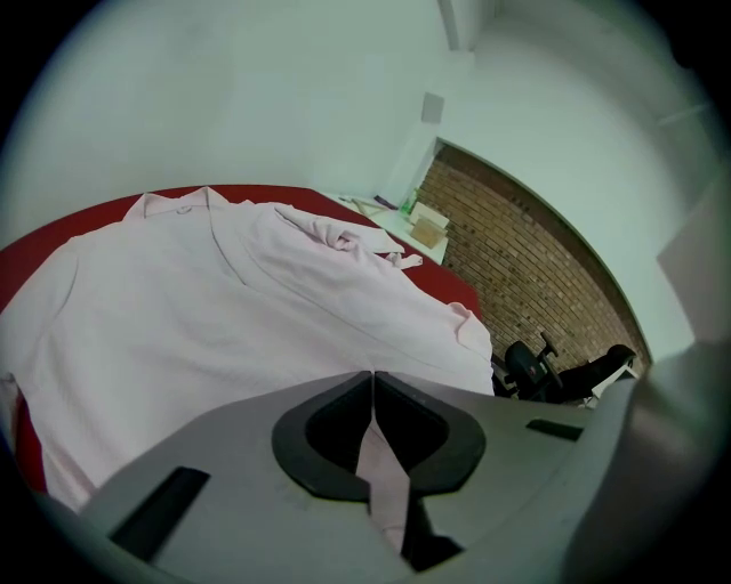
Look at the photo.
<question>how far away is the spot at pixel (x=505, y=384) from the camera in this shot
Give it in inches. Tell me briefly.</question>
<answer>Maybe 42.4 inches.</answer>
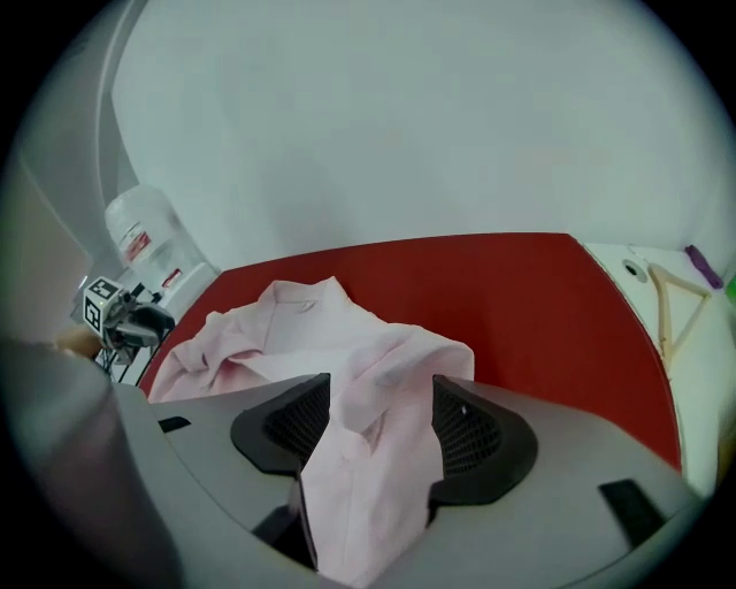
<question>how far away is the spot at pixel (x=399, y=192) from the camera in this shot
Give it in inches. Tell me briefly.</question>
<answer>Maybe 12.0 inches.</answer>
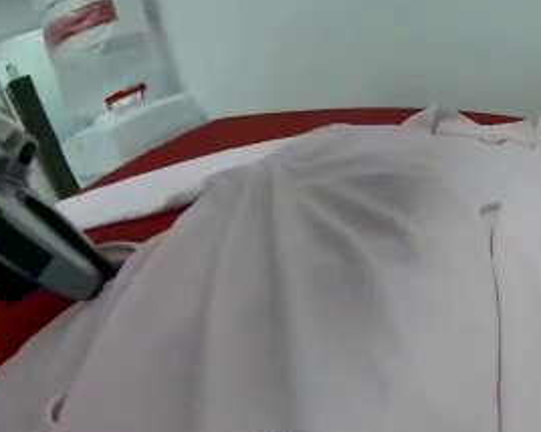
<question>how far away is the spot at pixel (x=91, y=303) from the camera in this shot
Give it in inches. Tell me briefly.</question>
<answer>Maybe 7.3 inches.</answer>
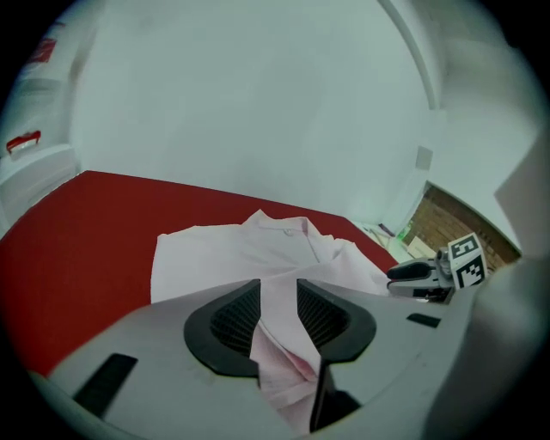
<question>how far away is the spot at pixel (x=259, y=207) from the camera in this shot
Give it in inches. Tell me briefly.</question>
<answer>Maybe 15.5 inches.</answer>
